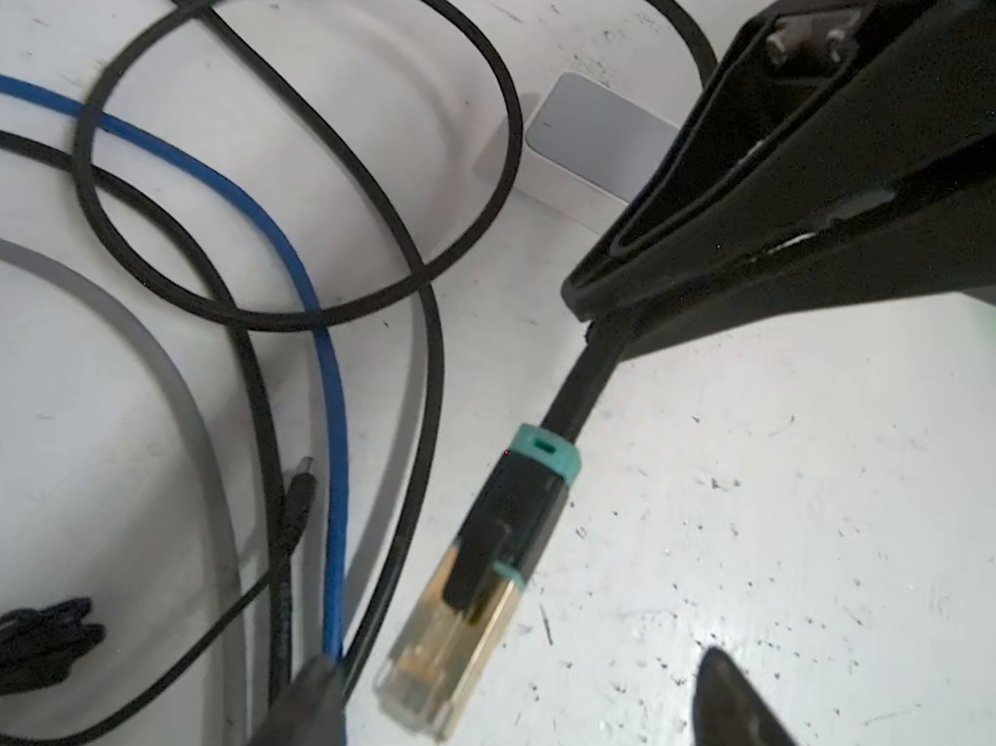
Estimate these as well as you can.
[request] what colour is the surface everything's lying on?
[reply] It's white, with dark scuffs and specks.
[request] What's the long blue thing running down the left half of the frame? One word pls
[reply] Cable
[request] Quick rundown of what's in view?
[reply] Several cables are looped and laid across a scuffed white surface, mostly on the left. A clear-tipped connector with teal parts sits near the middle, below a bulky black piece coming in from the upper right. There's also a small pale block with a grey top partly hidden behind that black piece, and two blurry dark tips at the bottom edge.
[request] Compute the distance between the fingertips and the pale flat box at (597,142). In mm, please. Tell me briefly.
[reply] 257 mm away.
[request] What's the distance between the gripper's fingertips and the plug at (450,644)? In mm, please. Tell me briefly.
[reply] Something like 9 mm.
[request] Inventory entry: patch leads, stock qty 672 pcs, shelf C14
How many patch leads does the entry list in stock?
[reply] 672 pcs
